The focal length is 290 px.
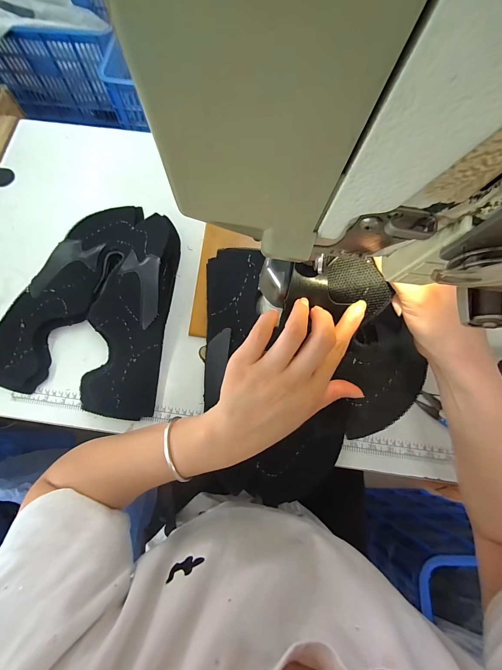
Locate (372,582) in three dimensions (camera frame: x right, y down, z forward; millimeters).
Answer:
(106, 221, 263)

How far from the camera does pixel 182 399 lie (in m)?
0.42

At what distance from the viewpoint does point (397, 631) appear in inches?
8.92

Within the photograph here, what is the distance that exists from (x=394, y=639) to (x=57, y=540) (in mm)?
273

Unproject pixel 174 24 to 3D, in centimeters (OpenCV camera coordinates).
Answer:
(-1.9, -7.5, 7.1)

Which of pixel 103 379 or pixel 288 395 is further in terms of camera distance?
pixel 103 379

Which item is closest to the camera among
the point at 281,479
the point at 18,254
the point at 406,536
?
the point at 281,479

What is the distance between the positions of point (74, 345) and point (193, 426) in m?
0.28

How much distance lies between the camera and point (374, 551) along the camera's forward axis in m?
0.74

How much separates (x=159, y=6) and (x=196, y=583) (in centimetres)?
31.2

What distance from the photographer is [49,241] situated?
0.50m

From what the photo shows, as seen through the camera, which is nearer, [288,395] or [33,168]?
[288,395]

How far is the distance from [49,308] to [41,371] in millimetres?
95

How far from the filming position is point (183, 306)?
455 millimetres

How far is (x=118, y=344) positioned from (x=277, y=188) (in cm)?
36.6

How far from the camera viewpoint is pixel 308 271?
263 millimetres

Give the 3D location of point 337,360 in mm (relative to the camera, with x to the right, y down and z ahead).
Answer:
(70, 22, 250)

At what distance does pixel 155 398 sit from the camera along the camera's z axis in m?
0.41

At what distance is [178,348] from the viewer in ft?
1.44

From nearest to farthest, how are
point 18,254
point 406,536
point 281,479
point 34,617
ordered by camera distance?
point 34,617
point 281,479
point 18,254
point 406,536

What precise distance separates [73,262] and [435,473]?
0.60 meters

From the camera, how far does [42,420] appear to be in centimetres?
50.1
